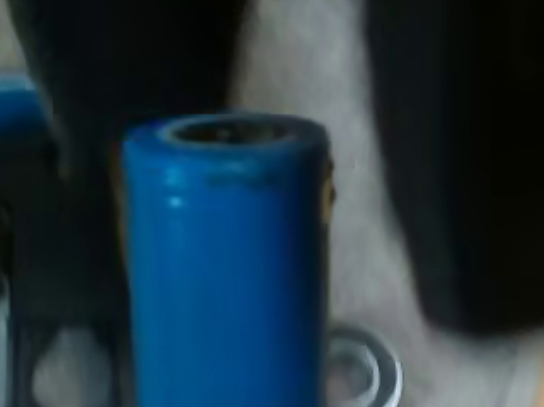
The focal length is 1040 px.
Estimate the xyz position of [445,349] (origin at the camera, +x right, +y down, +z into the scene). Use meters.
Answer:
(0.048, 0.041, 0.292)

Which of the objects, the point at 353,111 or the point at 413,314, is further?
the point at 353,111

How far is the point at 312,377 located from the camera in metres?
0.08

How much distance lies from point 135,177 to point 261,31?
25.7 centimetres

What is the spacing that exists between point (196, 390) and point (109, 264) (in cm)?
21.5

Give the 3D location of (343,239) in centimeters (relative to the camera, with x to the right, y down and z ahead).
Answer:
(2.1, 1.0, 30.4)

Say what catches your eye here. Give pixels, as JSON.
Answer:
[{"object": "small silver ring", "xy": [365, 375]}]

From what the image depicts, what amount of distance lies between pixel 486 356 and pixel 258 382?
0.23 metres

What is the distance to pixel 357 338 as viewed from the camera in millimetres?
290

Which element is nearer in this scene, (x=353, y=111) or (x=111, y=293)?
(x=111, y=293)

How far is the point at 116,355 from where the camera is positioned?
280 millimetres

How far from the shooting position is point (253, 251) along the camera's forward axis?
0.07m

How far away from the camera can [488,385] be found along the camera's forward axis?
289 millimetres

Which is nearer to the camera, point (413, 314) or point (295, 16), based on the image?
point (413, 314)

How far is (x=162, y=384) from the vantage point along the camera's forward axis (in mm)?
78

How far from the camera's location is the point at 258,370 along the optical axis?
0.249 feet

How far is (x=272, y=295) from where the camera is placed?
0.245 ft

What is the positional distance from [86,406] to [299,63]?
0.12 metres
